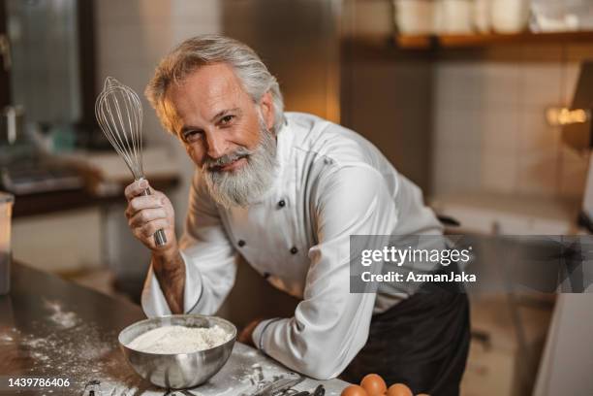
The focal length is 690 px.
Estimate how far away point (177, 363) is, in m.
1.167
